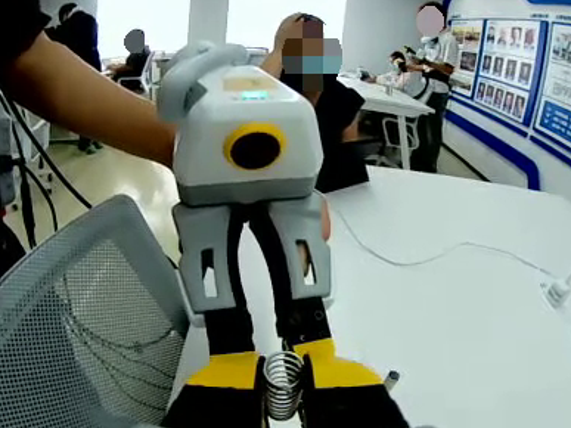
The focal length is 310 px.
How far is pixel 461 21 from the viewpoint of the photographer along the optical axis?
3147mm

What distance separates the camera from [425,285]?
1.409 ft

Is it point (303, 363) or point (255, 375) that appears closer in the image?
point (255, 375)

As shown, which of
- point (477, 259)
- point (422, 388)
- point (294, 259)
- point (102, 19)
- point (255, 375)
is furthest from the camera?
point (102, 19)

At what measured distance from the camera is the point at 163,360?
1.028ft

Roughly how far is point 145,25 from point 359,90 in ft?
12.109

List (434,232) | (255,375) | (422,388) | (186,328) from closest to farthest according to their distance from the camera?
(255,375), (422,388), (186,328), (434,232)

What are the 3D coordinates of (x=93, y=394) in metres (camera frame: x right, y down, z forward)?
(-0.180, 0.170, 0.215)

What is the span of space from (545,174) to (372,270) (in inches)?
104.63

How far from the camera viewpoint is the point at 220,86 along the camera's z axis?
0.135 metres

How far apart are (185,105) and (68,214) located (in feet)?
7.307

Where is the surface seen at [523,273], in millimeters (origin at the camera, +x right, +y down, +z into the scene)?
(452, 116, 460)

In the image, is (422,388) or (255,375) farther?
(422,388)

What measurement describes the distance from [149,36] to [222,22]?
46.12 inches

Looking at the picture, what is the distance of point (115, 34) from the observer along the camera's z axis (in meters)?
3.860

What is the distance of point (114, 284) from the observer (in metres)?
0.282

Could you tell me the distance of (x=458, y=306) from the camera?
0.392 metres

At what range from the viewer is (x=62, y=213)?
71.34 inches

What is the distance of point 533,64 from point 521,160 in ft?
3.149

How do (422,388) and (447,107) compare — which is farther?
(447,107)

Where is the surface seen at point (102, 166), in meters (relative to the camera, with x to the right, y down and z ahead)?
(-1.725, -0.447, 2.552)

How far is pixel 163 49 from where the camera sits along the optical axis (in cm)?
404.1

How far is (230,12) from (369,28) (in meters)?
2.064
